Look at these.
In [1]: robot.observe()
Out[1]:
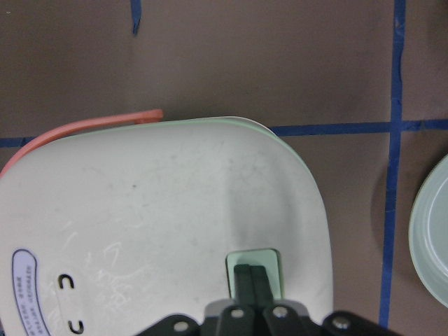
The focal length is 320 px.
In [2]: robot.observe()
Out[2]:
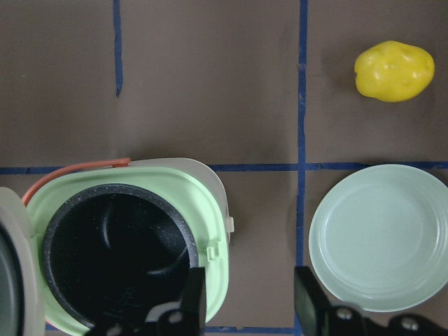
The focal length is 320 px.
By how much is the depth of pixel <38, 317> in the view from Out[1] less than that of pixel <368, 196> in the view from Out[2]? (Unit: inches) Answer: 10.2 inches
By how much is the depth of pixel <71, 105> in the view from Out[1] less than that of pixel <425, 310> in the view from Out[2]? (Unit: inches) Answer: 4.7 inches
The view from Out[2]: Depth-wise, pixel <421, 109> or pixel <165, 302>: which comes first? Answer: pixel <165, 302>
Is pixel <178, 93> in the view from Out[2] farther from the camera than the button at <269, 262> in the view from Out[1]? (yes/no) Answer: yes
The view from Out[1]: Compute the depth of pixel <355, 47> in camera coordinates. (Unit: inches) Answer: 11.8 inches
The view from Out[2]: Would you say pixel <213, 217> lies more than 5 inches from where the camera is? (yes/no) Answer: yes
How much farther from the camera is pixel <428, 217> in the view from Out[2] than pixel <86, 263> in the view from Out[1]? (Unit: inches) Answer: 10.7 inches
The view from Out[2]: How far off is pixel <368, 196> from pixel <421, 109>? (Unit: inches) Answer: 5.2 inches
